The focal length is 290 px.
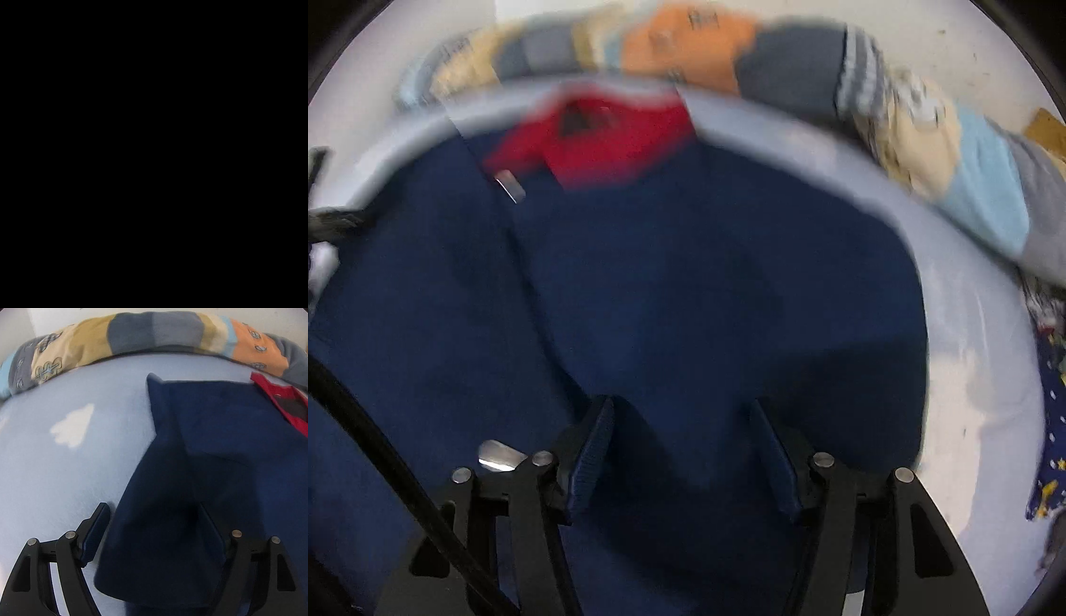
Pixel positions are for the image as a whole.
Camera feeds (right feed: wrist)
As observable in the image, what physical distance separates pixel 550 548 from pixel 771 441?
7.6 centimetres

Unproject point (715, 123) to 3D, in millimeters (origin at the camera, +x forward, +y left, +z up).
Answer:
(279, -40, 234)

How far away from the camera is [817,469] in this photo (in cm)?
7.0

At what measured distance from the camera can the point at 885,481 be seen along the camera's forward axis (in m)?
0.063

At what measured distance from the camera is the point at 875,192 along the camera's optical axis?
0.817 feet

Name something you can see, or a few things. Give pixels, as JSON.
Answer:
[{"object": "star-patterned dark cloth", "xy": [1052, 426]}, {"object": "black cable", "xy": [380, 436]}]

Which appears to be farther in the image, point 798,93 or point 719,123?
point 719,123

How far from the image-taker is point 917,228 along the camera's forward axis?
0.236 metres

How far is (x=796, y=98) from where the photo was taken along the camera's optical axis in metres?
0.233

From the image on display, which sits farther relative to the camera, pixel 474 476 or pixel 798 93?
pixel 798 93

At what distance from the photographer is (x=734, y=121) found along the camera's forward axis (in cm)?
28.6

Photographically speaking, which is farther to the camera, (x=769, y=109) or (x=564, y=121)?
(x=769, y=109)

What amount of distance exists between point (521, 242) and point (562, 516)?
0.172 meters

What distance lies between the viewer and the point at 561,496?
6.5 cm

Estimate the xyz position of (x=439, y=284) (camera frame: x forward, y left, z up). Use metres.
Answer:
(0.155, 0.175, 0.029)

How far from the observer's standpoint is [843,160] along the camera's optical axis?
0.879 feet

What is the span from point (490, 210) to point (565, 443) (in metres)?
0.204
